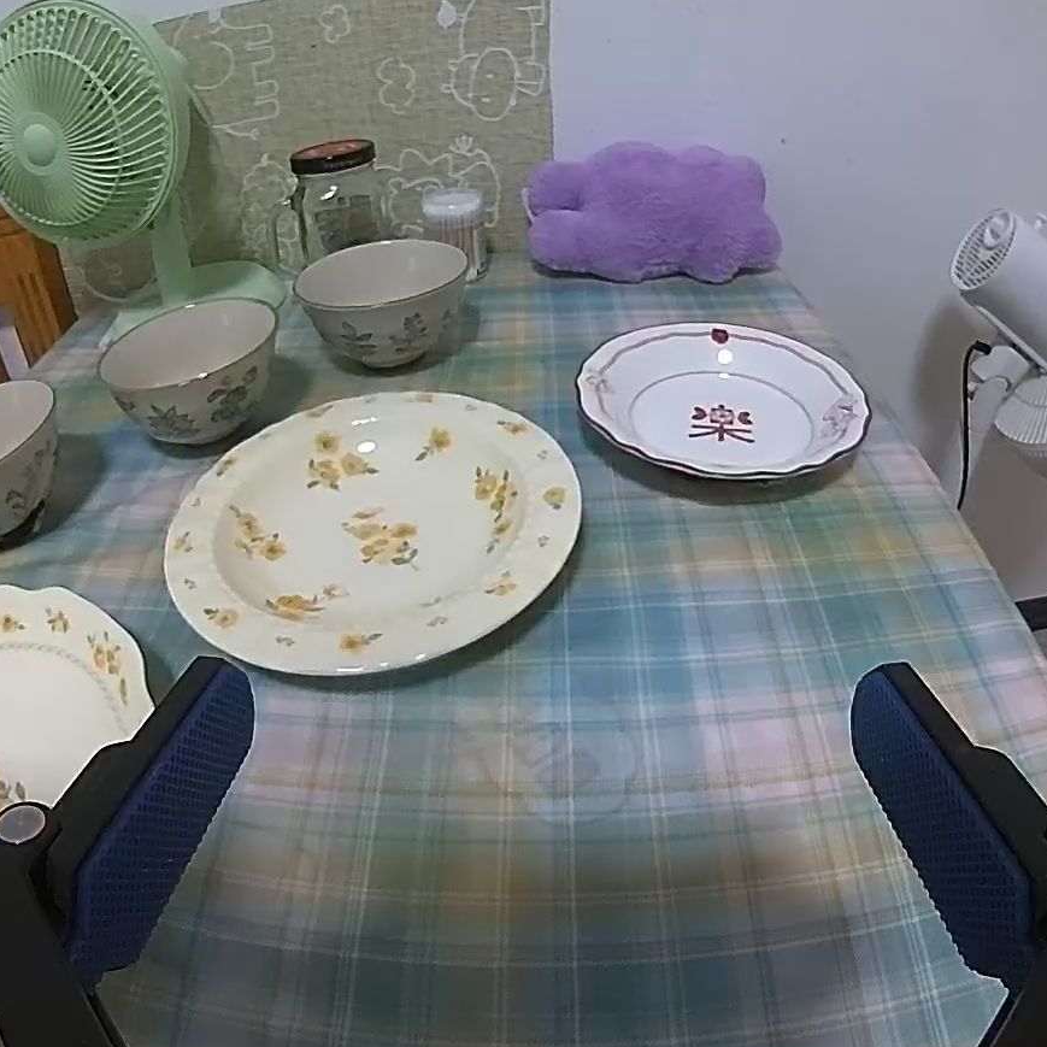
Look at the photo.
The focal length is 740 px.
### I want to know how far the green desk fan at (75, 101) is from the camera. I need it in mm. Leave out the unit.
398

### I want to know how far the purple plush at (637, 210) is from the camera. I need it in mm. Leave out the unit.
611

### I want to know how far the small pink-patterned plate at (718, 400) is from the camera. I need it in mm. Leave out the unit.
465

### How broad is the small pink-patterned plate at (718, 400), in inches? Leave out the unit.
6.8

